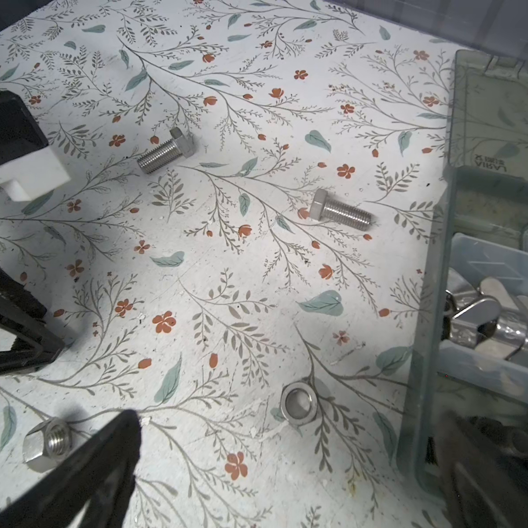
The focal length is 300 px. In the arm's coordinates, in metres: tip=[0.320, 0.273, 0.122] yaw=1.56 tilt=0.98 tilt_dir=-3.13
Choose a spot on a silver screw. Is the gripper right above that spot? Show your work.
Silver screw: at (325, 207)
Spot straight below the gripper: (289, 430)
Gap right in the image ~ 0.031 m
Gap up in the image ~ 0.150 m
Image right, in the arm's axes = (cos(yaw), sin(yaw)) = (cos(1.56), sin(1.56)) = (0.011, 1.000)
Image up, in the arm's axes = (-sin(yaw), cos(yaw)) = (-1.000, 0.011)
Move = gap right * image right + gap up * image up = 0.031 * (0.011, 1.000) + 0.150 * (-1.000, 0.011) = (-0.150, 0.033) m
New position = tip + move = (0.320, 0.273) + (-0.150, 0.033) = (0.170, 0.306) m
Length of the move = sqrt((-0.150)**2 + 0.033**2) = 0.154 m
Lined up (within 0.02 m)? 0.154 >= 0.02, so no
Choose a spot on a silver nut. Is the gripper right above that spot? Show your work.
Silver nut: at (46, 444)
Spot straight below the gripper: (289, 430)
Gap right in the image ~ -0.141 m
Gap up in the image ~ -0.007 m
Image right, in the arm's axes = (cos(yaw), sin(yaw)) = (cos(1.56), sin(1.56)) = (0.011, 1.000)
Image up, in the arm's axes = (-sin(yaw), cos(yaw)) = (-1.000, 0.011)
Move = gap right * image right + gap up * image up = -0.141 * (0.011, 1.000) + (-0.007) * (-1.000, 0.011) = (0.005, -0.141) m
New position = tip + move = (0.320, 0.273) + (0.005, -0.141) = (0.325, 0.132) m
Length of the move = sqrt(0.005**2 + (-0.141)**2) = 0.141 m
Lined up (within 0.02 m)? 0.141 >= 0.02, so no
